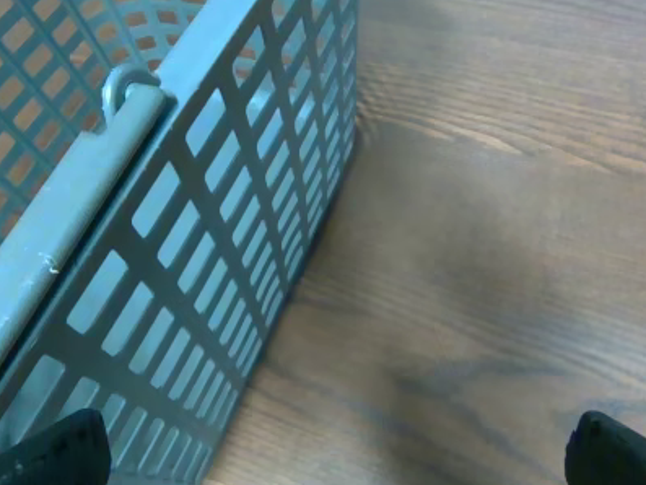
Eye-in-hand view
Question: Does the surface at <324, 204> lie farther from the camera than the surface at <531, 459>?
Answer: yes

Question: Does the surface at <376, 301> lie farther from the camera than the surface at <207, 461>?
Answer: yes

Question: i need the depth for the surface at <298, 456>
(Unit: millimetres) Digits only.
Answer: 352

Question: Distance between the surface at <324, 204> and the surface at <207, 461> please
(Unit: millimetres) Digits only.
Answer: 198

Question: Tell me the distance from the viewpoint to the surface at <625, 305>. (Unit: millimetres) Digits only.
Answer: 374

